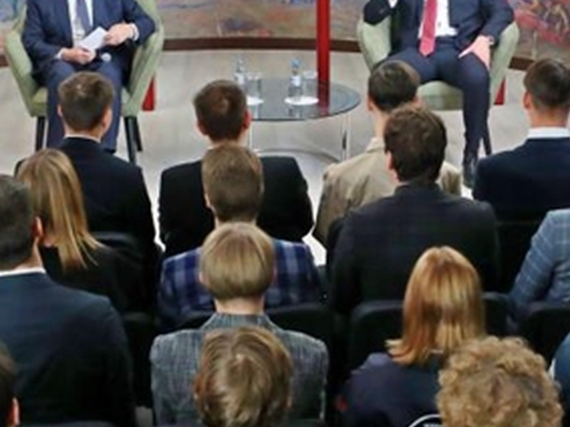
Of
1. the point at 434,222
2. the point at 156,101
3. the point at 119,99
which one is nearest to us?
the point at 434,222

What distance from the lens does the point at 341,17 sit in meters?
10.6

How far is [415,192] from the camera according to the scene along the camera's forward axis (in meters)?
4.59

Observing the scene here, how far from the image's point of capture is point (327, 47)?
9.00 m

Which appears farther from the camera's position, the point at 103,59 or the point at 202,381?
the point at 103,59

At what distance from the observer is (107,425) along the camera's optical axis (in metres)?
3.52

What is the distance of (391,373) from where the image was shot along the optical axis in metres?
3.63

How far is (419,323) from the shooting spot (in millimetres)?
3615

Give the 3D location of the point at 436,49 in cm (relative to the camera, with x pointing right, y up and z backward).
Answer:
(76, 82, -797)

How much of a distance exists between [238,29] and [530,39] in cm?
203

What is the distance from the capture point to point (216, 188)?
4.51m

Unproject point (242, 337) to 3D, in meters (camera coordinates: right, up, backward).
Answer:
(-0.08, -0.25, -3.13)

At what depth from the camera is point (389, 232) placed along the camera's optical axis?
14.8 ft

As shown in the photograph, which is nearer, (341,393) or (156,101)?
(341,393)

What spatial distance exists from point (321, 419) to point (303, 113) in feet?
14.2

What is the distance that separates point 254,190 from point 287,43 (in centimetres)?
631

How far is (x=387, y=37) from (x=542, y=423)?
543 centimetres

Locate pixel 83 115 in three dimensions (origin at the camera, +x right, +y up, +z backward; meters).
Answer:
(-0.68, 0.33, -5.33)

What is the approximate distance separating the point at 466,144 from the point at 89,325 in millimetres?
4271

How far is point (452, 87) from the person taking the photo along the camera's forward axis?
25.7 ft

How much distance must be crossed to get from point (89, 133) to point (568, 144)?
1.62m

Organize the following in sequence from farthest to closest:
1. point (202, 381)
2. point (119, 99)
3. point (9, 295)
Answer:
point (119, 99) → point (9, 295) → point (202, 381)

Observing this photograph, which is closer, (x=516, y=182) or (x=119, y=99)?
(x=516, y=182)
